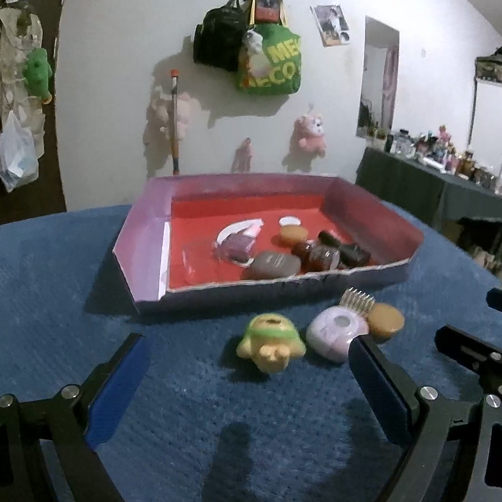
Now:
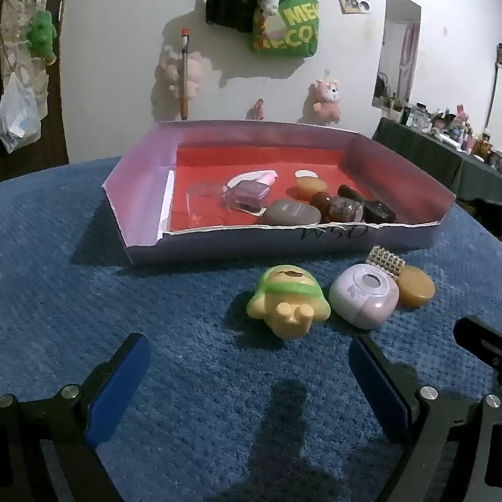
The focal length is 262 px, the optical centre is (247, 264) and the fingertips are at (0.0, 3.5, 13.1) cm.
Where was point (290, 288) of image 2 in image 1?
[270, 333]
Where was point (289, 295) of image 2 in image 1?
[270, 339]
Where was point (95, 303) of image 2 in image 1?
[110, 347]
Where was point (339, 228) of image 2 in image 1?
[313, 278]
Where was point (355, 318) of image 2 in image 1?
[327, 354]
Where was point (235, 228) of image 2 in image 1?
[225, 285]
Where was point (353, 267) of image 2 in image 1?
[327, 310]
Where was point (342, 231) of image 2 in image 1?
[316, 280]
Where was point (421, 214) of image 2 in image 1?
[396, 250]
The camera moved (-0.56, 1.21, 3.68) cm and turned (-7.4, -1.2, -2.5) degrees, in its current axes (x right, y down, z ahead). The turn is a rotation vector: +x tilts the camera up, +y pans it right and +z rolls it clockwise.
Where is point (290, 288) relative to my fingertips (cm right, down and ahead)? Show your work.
Match in image 1: (270, 333)
Lens distortion: small
With the camera's turn undone = (270, 333) rotated by (7.4, 1.2, 2.5) degrees = (273, 299)
Parallax in x = 273 - 290 = -17 px
Pixels from centre = 273 - 247 = 26 px
Depth = (focal length * move right - pixels from centre * move ahead) / parallax = (262 * (-0.56) - 26 * 3.68) / (-17) = (-146.72 - 95.68) / (-17) = -242.4 / (-17) = 14.3 cm
Right of the camera = (x - centre x) * depth / focal length = (290 - 247) * 14.3 / 262 = 2.3 cm
Down from the camera = (y - centre y) * depth / focal length = (288 - 264) * 14.3 / 262 = 1.3 cm
Offset = (right, down, depth) - fingertips = (2.3, 1.3, 14.3) - (0.0, 3.5, 13.1) = (2.3, -2.2, 1.2) cm
Between the fingers? no
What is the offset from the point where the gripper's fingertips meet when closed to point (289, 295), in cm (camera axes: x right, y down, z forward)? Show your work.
Match in image 1: (270, 339)
Lens distortion: small
With the camera's turn undone = (270, 339) rotated by (7.4, 1.2, 2.5) degrees = (272, 305)
Parallax in x = 272 - 289 = -17 px
Pixels from centre = 272 - 247 = 25 px
Depth = (focal length * move right - pixels from centre * move ahead) / parallax = (262 * (-0.56) - 25 * 3.68) / (-17) = (-146.72 - 92) / (-17) = -238.72 / (-17) = 14.0 cm
Right of the camera = (x - centre x) * depth / focal length = (289 - 247) * 14.0 / 262 = 2.2 cm
Down from the camera = (y - centre y) * depth / focal length = (295 - 264) * 14.0 / 262 = 1.7 cm
Offset = (right, down, depth) - fingertips = (2.2, 1.7, 14.0) - (0.0, 3.5, 13.1) = (2.2, -1.8, 0.9) cm
Between the fingers? maybe
